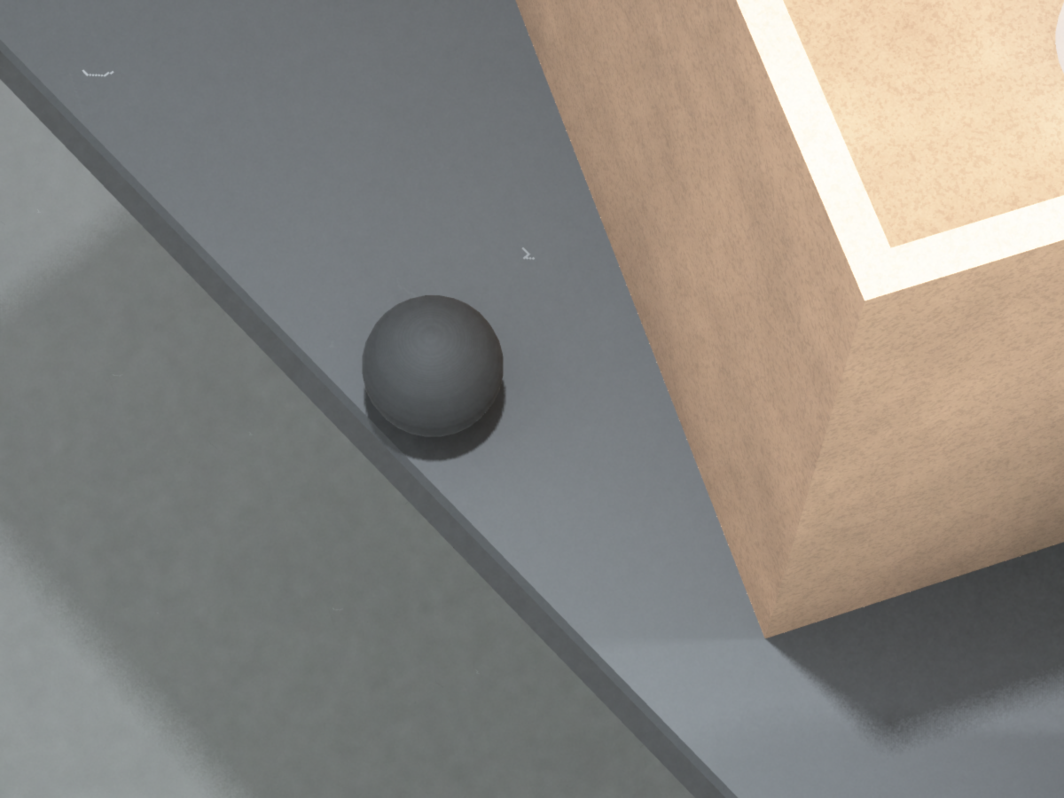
From where this photo was taken, how far away is the ball seen at column 432, row 365, in meters? A rough figure will do. Number only.
=> 0.75
Is the spot at pixel column 258, row 507 more distant from the camera than 0.9m? Reply YES or NO.
=> YES
What's the camera depth reading for the spot at pixel column 840, row 476, in meters? A rough figure will do. Number only.
=> 0.66
At what distance from the camera does the spot at pixel column 1057, row 282 appear, in meters? A rough figure will do. Number only.
=> 0.59
